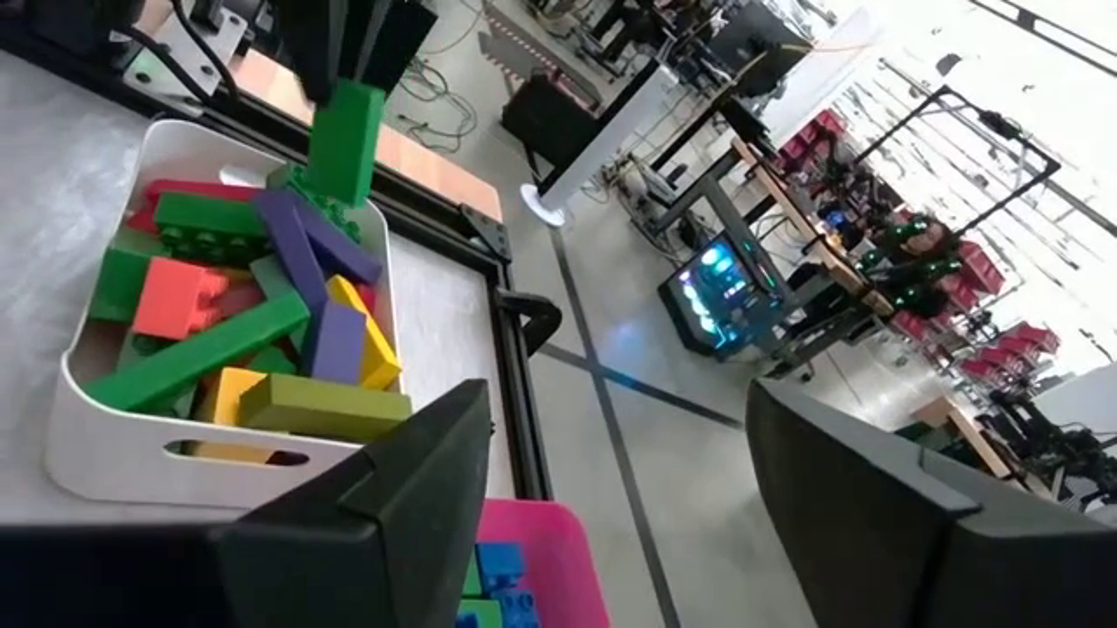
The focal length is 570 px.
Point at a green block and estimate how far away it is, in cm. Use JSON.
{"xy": [308, 407], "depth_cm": 23.2}
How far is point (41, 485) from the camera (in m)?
0.243
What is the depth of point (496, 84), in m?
3.828
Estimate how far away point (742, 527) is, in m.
2.268
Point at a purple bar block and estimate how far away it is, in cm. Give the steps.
Location: (273, 201)
Edges: (271, 190), (322, 303)
Span in the image = sqrt((322 - 271)**2 + (303 - 190)**2) = 124 px
Real span ~ 6.0 cm
Distance from the camera = focal length * real span / span in the image = 570 * 6.0 / 124 = 27.6 cm
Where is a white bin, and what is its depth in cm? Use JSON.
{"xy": [110, 463], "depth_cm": 23.0}
